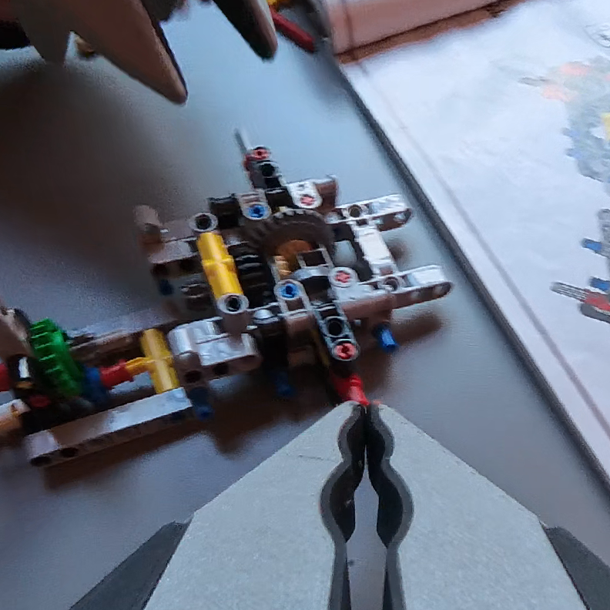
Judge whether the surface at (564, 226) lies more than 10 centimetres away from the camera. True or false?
true

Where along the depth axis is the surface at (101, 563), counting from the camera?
16.6 centimetres

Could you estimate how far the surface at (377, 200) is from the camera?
21.7 centimetres

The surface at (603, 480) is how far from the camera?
16.0 centimetres

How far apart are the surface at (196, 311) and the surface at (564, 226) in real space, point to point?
12.4 centimetres

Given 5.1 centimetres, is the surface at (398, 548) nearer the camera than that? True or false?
false

